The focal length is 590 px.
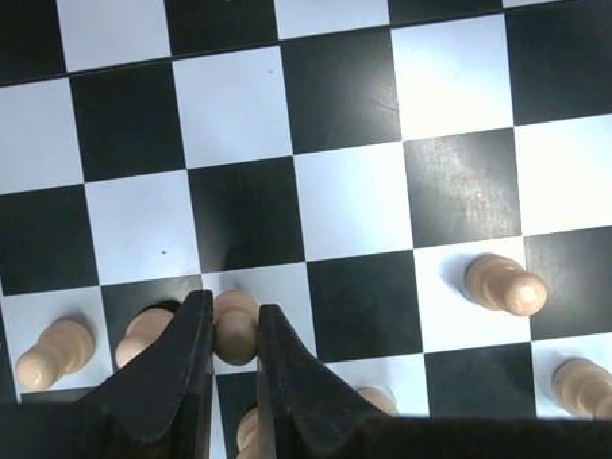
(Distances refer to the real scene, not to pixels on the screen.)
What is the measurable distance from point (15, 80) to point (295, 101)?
84 millimetres

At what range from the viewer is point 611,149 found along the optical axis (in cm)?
17.6

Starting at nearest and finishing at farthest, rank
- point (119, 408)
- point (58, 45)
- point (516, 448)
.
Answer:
point (516, 448) < point (119, 408) < point (58, 45)

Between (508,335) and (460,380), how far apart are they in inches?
0.77

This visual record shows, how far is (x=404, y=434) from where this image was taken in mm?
34

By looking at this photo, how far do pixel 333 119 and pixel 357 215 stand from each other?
0.029 metres

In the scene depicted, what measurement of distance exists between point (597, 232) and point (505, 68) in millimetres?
55

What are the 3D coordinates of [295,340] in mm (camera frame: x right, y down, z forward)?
(-2, 21, 111)

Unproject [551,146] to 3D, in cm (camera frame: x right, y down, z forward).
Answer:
(7.0, -2.4, 17.5)

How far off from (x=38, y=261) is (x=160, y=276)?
0.038 m

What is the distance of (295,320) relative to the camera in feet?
0.580

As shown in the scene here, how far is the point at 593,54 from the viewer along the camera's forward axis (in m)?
0.173

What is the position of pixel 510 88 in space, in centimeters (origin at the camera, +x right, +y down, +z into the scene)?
(5.7, -4.0, 17.3)

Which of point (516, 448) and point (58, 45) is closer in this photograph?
point (516, 448)

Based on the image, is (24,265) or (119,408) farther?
(24,265)

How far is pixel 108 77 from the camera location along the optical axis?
16.8cm

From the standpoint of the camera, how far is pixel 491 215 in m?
0.176

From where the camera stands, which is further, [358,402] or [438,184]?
[438,184]

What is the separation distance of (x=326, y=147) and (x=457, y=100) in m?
0.039

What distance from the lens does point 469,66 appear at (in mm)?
172

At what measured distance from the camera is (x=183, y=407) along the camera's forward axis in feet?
0.253

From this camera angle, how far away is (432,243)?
176mm

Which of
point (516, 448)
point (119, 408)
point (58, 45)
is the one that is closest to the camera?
point (516, 448)
